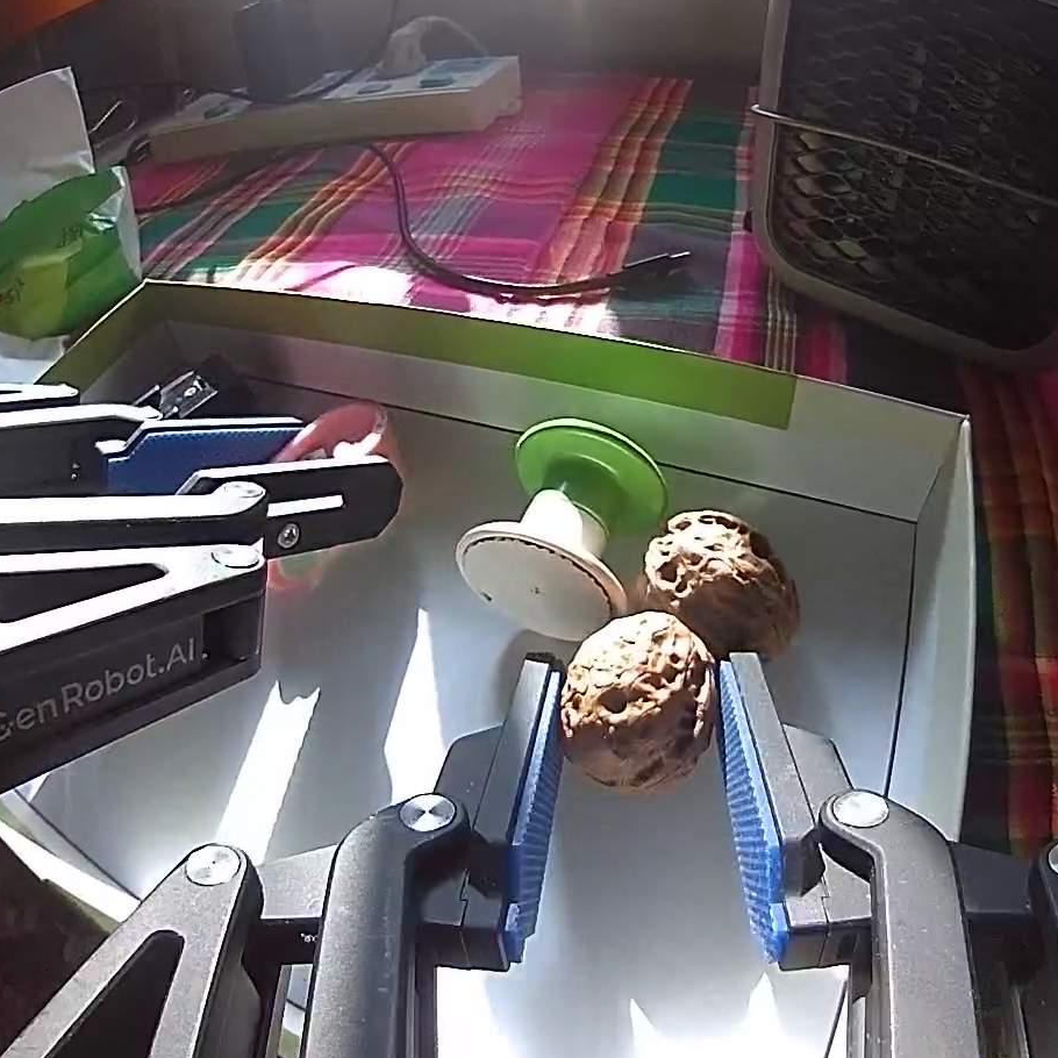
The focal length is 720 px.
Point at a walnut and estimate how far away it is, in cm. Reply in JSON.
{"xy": [641, 678], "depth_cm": 10.7}
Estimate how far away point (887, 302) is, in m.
0.197
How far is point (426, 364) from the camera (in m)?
0.175
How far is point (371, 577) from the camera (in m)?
0.154
